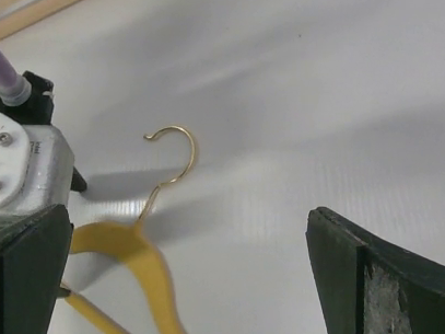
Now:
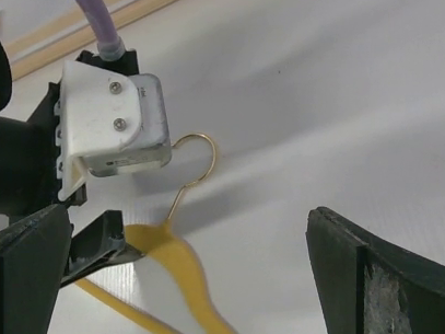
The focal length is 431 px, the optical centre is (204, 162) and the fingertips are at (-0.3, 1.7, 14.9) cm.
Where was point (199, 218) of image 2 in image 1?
[172, 223]
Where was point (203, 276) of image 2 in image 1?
[172, 287]
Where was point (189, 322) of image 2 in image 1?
out of view
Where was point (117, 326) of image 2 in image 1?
out of view
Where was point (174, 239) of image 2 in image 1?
[145, 243]
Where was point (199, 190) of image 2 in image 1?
[174, 191]
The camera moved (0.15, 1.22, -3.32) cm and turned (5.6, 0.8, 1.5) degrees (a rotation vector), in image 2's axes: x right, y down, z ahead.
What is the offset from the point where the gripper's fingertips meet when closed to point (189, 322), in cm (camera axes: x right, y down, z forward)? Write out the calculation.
Same point in image 1: out of view, so can't triangulate
Depth by eye ≈ 30.1 cm
Right of the camera = (x - centre x) · depth / focal length = (189 - 204) · 30.1 / 431 = -1.0 cm
Down from the camera = (y - centre y) · depth / focal length = (322 - 162) · 30.1 / 431 = 11.2 cm
From the fingertips = (right, down, depth) - fingertips = (-1.0, 11.2, 30.1) - (-0.3, 1.7, 14.9) = (-0.7, 9.5, 15.2) cm
Is that point where the fingertips would close? no
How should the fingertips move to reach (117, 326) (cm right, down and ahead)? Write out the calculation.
Same point in image 1: out of view, so can't triangulate
Depth by eye ≈ 32.3 cm
Right of the camera = (x - centre x) · depth / focal length = (117 - 204) · 32.3 / 431 = -6.5 cm
Down from the camera = (y - centre y) · depth / focal length = (326 - 162) · 32.3 / 431 = 12.3 cm
From the fingertips = (right, down, depth) - fingertips = (-6.5, 12.3, 32.3) - (-0.3, 1.7, 14.9) = (-6.2, 10.6, 17.4) cm
Is that point where the fingertips would close? no
